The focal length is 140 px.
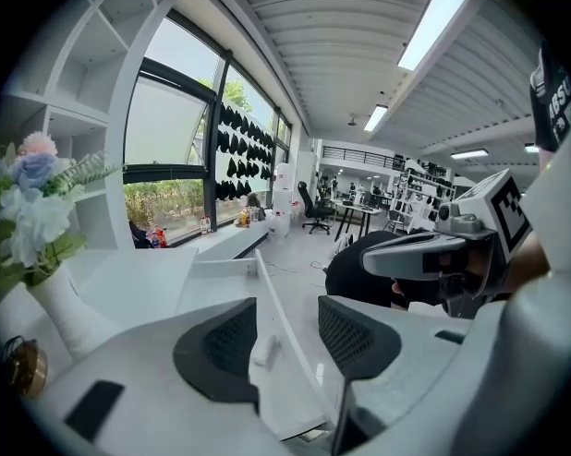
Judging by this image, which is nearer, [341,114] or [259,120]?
[259,120]

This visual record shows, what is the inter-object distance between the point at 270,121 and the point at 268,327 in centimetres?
314.8

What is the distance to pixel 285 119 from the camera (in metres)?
2.833

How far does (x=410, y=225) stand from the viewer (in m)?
3.180

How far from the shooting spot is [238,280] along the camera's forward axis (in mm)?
554

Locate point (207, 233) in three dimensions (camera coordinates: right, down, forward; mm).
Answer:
(-870, 54, 1446)

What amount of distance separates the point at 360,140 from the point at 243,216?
431.9 cm

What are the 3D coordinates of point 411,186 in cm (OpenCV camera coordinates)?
(389.7, -129.9, 335.8)

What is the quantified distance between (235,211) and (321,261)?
1.487 meters

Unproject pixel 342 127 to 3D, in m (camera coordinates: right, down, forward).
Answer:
(1.633, -2.927, 3.397)

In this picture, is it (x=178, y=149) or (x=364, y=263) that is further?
(x=178, y=149)

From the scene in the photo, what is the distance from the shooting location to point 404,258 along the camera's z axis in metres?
0.104

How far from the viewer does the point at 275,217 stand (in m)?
2.282

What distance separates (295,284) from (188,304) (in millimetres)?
1227

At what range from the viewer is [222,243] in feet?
4.499

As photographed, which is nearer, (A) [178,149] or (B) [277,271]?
(A) [178,149]

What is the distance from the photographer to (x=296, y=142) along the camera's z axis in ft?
10.875

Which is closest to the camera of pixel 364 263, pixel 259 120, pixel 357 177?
pixel 364 263

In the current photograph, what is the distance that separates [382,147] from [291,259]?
452.9 cm

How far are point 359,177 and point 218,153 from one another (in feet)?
21.328

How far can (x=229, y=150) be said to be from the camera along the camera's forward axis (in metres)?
1.603

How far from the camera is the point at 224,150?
1514mm

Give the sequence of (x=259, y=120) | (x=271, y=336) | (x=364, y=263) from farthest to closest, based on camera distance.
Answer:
1. (x=259, y=120)
2. (x=271, y=336)
3. (x=364, y=263)
